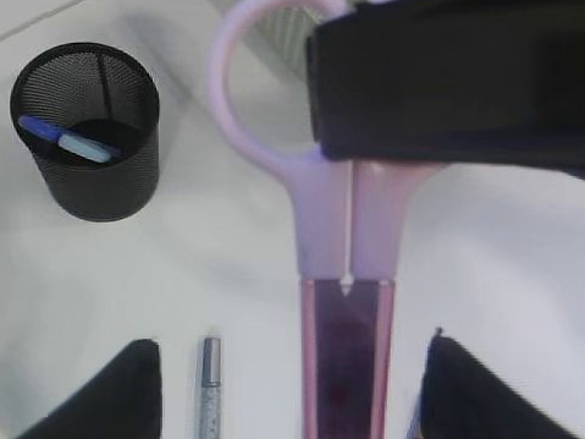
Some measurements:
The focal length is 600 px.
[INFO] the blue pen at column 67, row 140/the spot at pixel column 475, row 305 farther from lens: the spot at pixel column 475, row 305
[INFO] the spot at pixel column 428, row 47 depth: 9 centimetres
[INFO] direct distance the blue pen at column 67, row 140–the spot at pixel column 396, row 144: 28 centimetres
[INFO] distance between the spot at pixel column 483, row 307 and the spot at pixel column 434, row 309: 4 centimetres
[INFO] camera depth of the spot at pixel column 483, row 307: 47 centimetres
